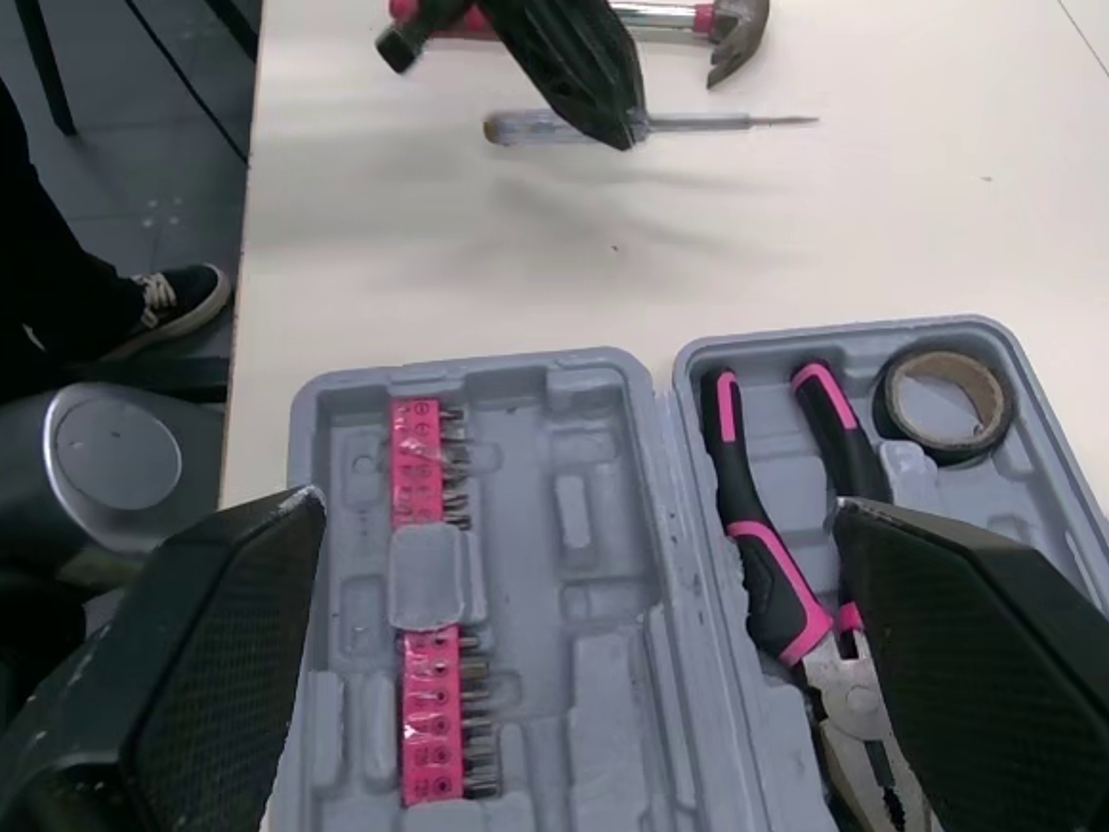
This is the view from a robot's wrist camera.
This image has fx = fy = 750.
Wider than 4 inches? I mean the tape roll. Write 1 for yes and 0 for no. 0
